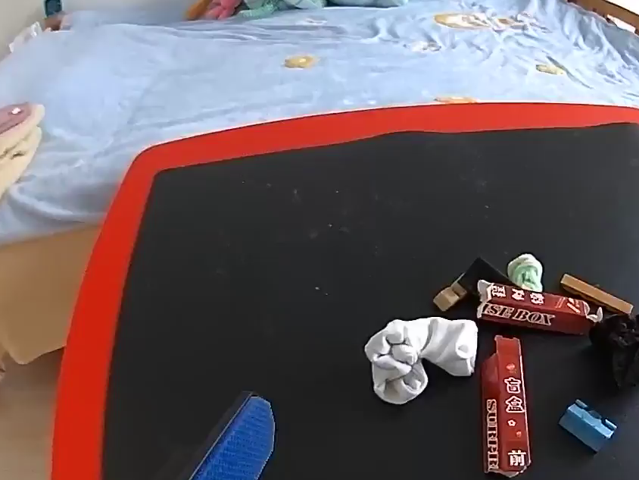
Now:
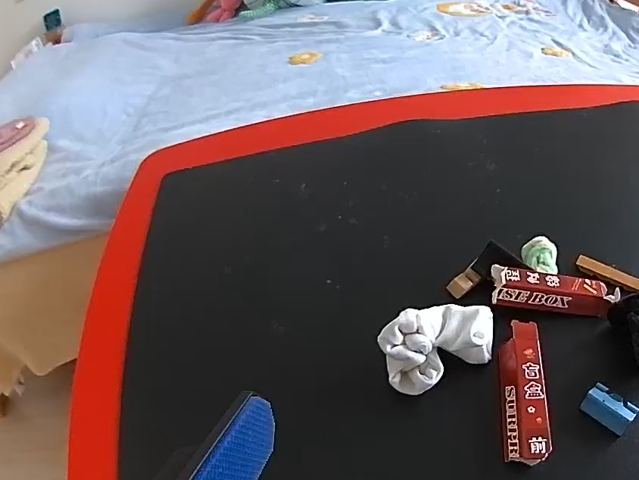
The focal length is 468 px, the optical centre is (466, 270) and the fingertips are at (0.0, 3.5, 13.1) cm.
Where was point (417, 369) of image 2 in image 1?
[402, 379]
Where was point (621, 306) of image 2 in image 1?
[603, 326]
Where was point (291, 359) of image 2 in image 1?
[281, 363]
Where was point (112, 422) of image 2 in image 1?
[98, 417]
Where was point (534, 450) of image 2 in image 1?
[513, 462]
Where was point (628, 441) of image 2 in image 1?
[605, 457]
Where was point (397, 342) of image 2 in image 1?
[384, 352]
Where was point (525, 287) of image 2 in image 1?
[510, 303]
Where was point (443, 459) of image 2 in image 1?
[425, 468]
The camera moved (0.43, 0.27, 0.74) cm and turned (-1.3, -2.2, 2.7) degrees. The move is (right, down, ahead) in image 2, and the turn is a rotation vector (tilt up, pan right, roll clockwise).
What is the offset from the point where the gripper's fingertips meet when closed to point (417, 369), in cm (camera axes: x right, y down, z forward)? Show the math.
Same point in image 1: (402, 379)
Lens distortion: small
Corrected for the turn = (402, 379) rotated by (1.3, 2.2, -2.7) degrees = (425, 370)
Disparity in x = 425 - 417 = 8 px, too small to triangulate
Depth ~ 25.9 cm
Right of the camera = (x - centre x) * depth / focal length = (417 - 466) * 25.9 / 468 = -2.7 cm
Down from the camera = (y - centre y) * depth / focal length = (369 - 270) * 25.9 / 468 = 5.5 cm
Offset = (right, down, depth) - fingertips = (-2.7, 5.5, 25.9) - (0.0, 3.5, 13.1) = (-2.7, 2.0, 12.8) cm
Would the fingertips close on that exact spot? no
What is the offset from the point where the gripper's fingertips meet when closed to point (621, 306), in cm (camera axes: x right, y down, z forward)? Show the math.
Same point in image 1: (603, 326)
Lens distortion: small
Corrected for the turn = (603, 326) rotated by (1.3, 2.2, -2.7) degrees = (625, 309)
Disparity in x = 625 - 621 = 4 px, too small to triangulate
Depth ~ 30.7 cm
Right of the camera ~ 10.6 cm
Down from the camera ~ 2.5 cm
Offset = (right, down, depth) - fingertips = (10.6, 2.5, 30.7) - (0.0, 3.5, 13.1) = (10.6, -1.0, 17.6) cm
Would the fingertips close on that exact spot? no
